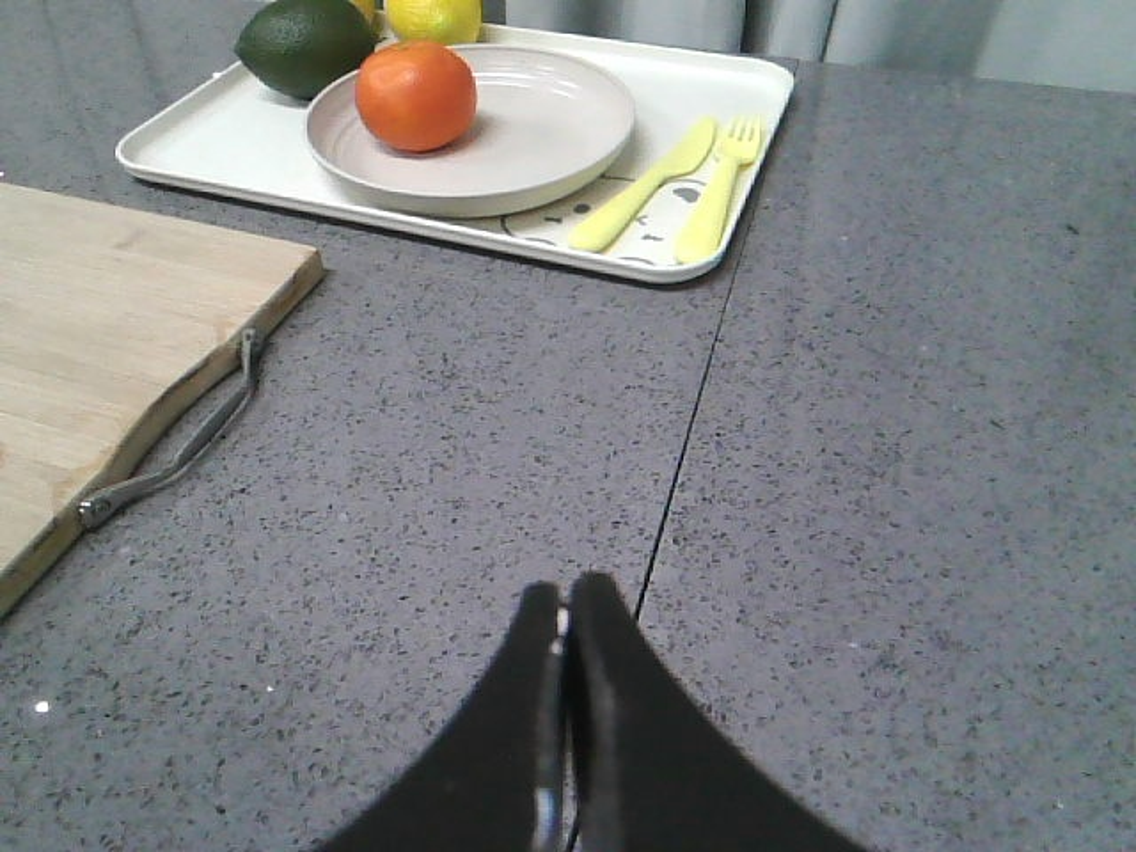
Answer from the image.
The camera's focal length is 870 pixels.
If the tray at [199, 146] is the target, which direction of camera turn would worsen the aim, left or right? right
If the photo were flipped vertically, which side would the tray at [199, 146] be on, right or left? left
